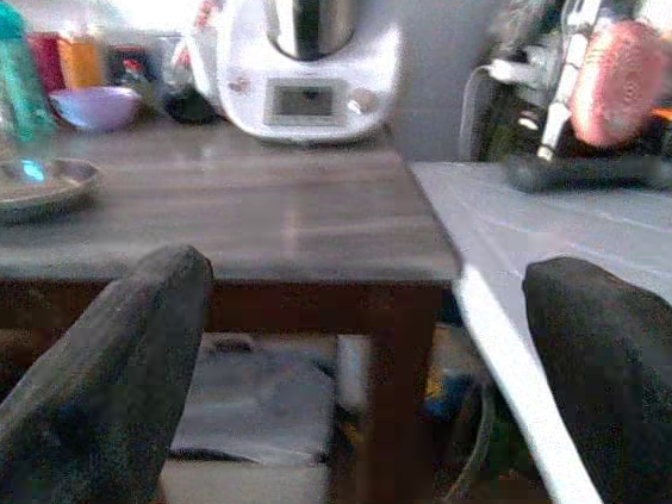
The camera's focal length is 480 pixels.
Tell me how far into the scene point (323, 70) sits, measured from the camera. (Unit: centimeters)
69.4 centimeters
Tell me how far into the scene point (148, 449) sits, measured from the camera. (Unit: centimeters)
7.0 centimeters
Tell me how far into the scene point (599, 213) sits, measured from the camera. (Unit: centimeters)
46.1 centimeters
Tell me how far into the scene point (11, 53) sits, measured from the camera. (Unit: centimeters)
65.9 centimeters
Tell me how far into the scene point (25, 235) sits, measured from the camera. (Unit: centimeters)
39.4 centimeters
Tell me how far into the scene point (583, 421) sits, measured from the camera. (Unit: centimeters)
8.2 centimeters
distance from camera to point (467, 234) in centimeters?
41.5 centimeters
Tell me the distance between point (148, 449) and point (25, 235). (Unit: centimeters)
40.2 centimeters
